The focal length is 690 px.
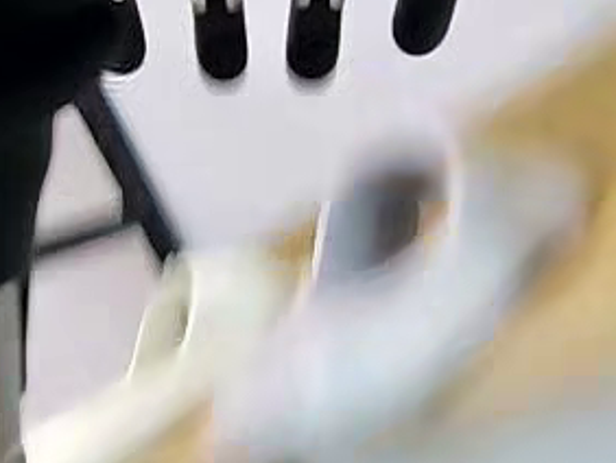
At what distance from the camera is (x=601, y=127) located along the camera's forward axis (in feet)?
1.282

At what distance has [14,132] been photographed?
0.169 ft

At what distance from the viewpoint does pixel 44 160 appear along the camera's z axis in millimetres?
61

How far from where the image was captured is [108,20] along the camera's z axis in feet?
0.204

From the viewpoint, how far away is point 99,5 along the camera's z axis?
0.194 ft

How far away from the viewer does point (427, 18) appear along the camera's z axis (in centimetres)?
17.3
